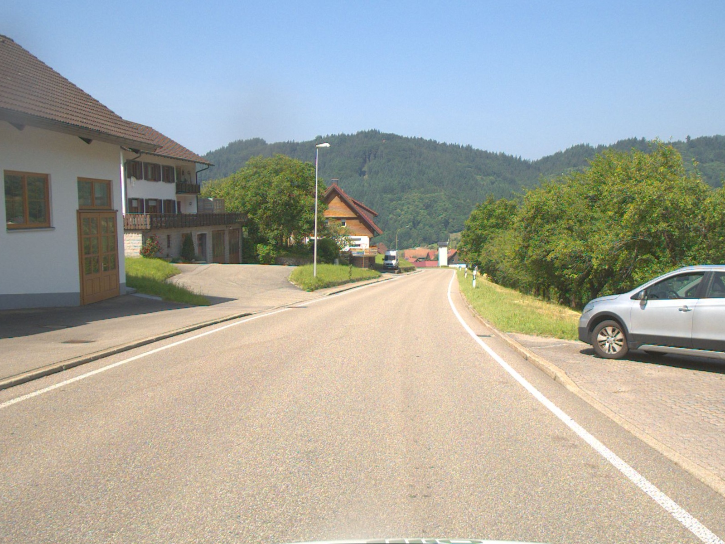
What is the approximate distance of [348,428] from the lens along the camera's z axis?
7.05 metres

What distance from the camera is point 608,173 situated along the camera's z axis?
93.5 ft

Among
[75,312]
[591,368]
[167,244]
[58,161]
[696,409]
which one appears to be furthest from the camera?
[167,244]

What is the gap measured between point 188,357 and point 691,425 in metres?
8.02

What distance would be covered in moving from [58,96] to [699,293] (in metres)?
19.8

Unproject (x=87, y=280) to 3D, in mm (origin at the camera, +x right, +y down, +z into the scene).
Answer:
(-8695, 258, 23414)

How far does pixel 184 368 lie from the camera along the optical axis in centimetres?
1100

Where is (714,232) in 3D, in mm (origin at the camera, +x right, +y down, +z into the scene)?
(11119, -1190, 22773)

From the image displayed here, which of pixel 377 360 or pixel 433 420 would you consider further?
pixel 377 360

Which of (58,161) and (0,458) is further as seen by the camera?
(58,161)

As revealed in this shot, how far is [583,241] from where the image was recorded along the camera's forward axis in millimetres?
23996

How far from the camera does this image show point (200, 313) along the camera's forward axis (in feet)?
73.3

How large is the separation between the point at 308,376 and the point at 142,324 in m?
8.85

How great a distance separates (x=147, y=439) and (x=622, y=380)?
6.53 meters

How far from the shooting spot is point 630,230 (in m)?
22.2

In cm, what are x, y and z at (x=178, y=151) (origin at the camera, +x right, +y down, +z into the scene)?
(-1664, -1046, 6688)

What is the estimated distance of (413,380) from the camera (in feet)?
33.0

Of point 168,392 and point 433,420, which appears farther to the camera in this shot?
point 168,392

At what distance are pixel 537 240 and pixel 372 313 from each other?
8.96 metres

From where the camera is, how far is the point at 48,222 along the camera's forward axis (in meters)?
21.4

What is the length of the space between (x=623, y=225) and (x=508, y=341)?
33.4ft

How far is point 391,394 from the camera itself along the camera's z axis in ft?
29.4

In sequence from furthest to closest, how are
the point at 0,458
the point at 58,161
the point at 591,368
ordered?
1. the point at 58,161
2. the point at 591,368
3. the point at 0,458
